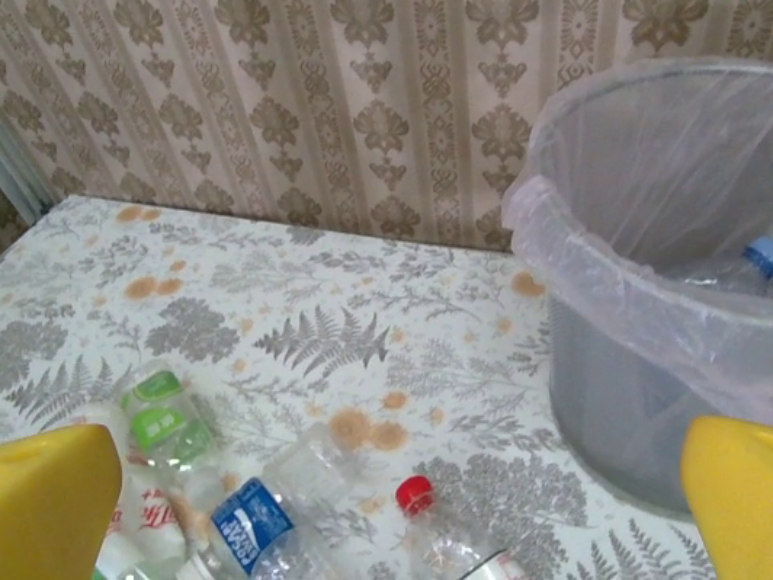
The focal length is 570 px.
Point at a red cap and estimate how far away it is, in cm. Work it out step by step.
Location: (413, 494)
Endpoints: (399, 502), (431, 486)
Size in pixels = sqrt((431 - 399)**2 + (502 - 486)**2) = 36 px
Actual size ~ 3.0 cm
Distance from the camera = focal length * actual size / size in pixels = 570 * 3.0 / 36 = 47.5 cm
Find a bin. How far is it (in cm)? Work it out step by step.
Location: (661, 163)
Endpoints: (678, 60), (678, 509)
Size in pixels = 509 - 60 = 449 px
Actual size ~ 35.0 cm
Distance from the camera = focal length * actual size / size in pixels = 570 * 35.0 / 449 = 44.4 cm
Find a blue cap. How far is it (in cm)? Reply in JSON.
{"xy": [765, 253], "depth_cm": 43.4}
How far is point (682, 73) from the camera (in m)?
0.435
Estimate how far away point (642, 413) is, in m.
0.381
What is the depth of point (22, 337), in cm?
70.8
